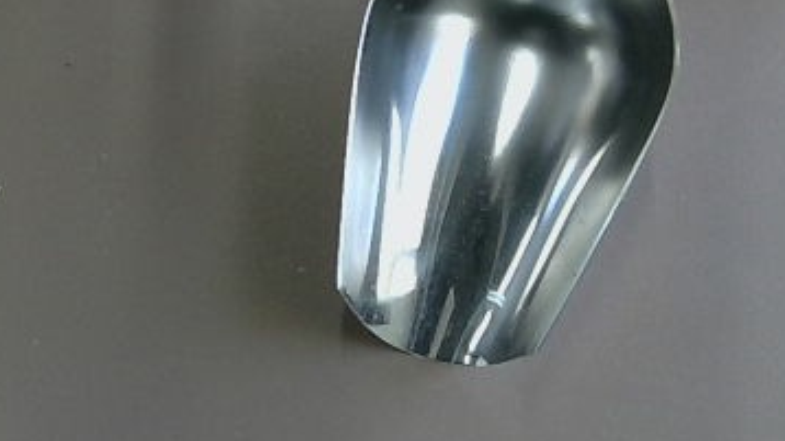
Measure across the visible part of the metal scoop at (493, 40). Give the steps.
True size ≈ 9.6 cm
Endpoints: (361, 20), (674, 68)
Apparent size = sqrt((674 - 361)^2 + (68 - 20)^2) = 317 px
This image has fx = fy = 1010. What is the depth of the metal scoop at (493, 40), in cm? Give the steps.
Distance from the camera = focal length * true size / apparent size = 1010 * 9.6 / 317 = 30.6 cm
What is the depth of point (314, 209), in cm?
34.6
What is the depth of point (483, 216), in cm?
32.0
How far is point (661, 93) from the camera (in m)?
0.31
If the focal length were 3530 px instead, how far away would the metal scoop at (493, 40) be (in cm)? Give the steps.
Distance from the camera = focal length * true size / apparent size = 3530 * 9.6 / 317 = 106.9 cm
